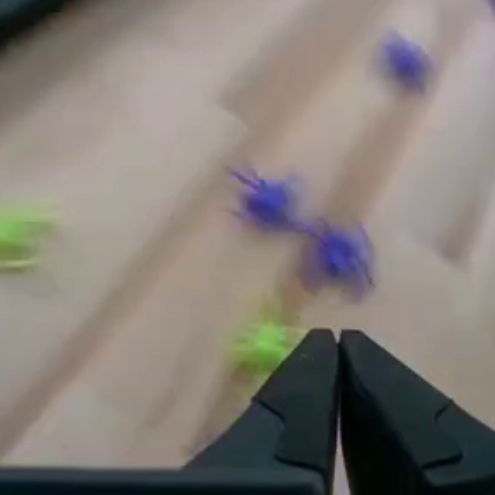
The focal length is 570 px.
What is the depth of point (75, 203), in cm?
18.2
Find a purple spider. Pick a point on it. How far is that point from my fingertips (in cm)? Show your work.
Where the fingertips would meet: at (341, 359), depth ≈ 11.0 cm
Purple spider: at (269, 201), depth ≈ 20.6 cm
Ahead = object depth − fingertip depth = 20.6 − 11.0 = 9.6 cm
Right of the fingertips ≈ -1.7 cm
Down from the fingertips ≈ -4.1 cm
Total distance = √(ahead² + right² + down²) = √(9.6² + (-1.7)² + (-4.1)²) = 10.6 cm
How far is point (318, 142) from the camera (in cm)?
23.0
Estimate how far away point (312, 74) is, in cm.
25.1
